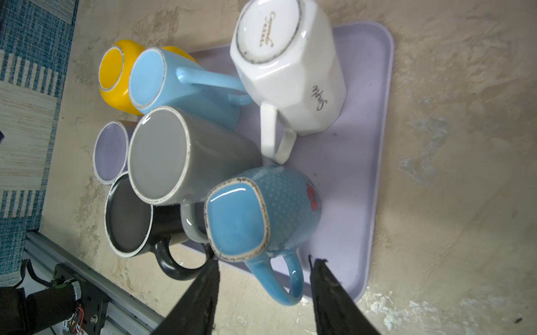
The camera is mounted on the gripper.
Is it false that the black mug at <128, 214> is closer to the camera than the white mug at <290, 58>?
yes

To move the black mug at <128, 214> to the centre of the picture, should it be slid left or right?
right

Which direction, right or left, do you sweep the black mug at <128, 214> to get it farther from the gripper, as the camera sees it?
left

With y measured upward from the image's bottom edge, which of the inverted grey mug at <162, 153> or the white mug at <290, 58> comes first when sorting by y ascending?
the inverted grey mug

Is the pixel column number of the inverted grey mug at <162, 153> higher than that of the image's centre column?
no

